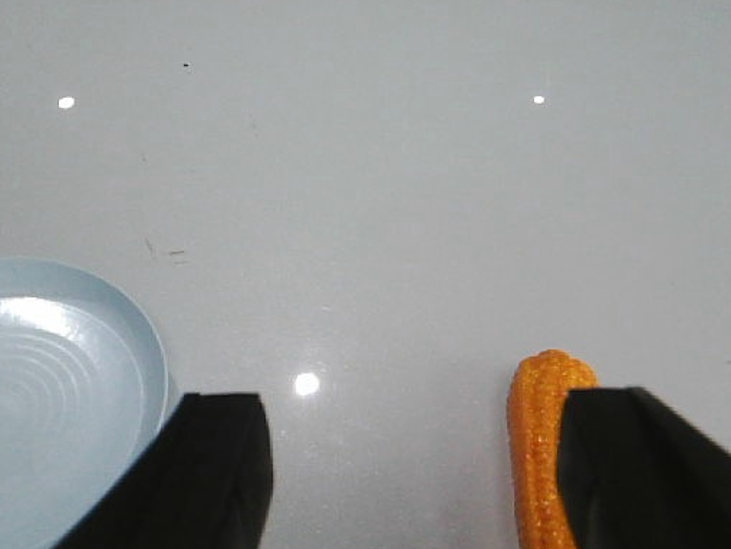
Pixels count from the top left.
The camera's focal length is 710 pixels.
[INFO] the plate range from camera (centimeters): 41.4
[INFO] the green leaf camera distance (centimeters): not in view
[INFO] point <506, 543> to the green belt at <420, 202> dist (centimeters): not in frame
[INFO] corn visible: yes
